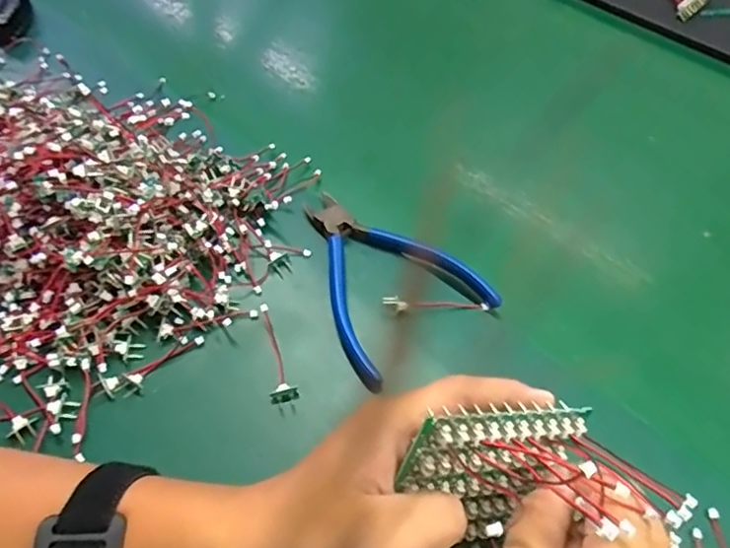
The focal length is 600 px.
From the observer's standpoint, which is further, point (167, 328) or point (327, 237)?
point (327, 237)

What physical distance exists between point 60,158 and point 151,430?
0.167 meters

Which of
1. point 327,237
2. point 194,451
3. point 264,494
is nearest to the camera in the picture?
point 264,494

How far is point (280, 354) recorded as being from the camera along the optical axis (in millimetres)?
362

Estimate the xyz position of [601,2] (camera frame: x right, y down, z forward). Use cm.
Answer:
(24.9, -28.6, 62.9)

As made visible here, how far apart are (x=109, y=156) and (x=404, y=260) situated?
0.198 meters

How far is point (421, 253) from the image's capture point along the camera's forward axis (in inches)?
15.84

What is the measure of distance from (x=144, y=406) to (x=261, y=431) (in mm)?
70

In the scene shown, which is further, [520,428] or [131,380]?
[131,380]

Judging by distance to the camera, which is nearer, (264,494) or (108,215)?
(264,494)

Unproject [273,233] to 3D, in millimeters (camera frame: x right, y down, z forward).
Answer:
(-64, -29, 417)

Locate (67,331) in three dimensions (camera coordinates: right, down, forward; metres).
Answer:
(-0.173, 0.034, 0.347)

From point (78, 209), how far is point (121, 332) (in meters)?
0.077

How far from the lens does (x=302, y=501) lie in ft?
0.779

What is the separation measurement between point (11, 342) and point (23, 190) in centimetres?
9.0

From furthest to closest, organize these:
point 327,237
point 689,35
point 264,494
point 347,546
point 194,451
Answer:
1. point 689,35
2. point 327,237
3. point 194,451
4. point 264,494
5. point 347,546

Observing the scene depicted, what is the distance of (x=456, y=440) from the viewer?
227 mm

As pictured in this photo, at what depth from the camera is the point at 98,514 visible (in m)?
0.243

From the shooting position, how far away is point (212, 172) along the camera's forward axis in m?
0.426

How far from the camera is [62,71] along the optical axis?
1.689ft

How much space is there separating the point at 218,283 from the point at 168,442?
0.334 ft

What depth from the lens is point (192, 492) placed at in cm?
25.7

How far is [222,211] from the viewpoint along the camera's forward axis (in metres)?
0.406
